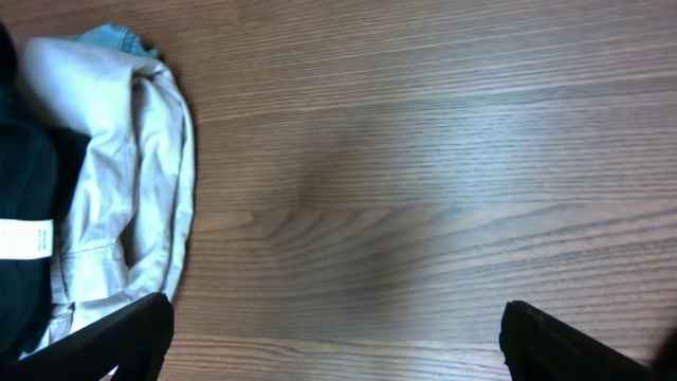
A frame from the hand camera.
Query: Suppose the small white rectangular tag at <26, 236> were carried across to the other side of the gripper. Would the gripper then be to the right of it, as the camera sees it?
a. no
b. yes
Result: a. no
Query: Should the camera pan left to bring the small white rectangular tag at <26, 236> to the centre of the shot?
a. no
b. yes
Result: b. yes
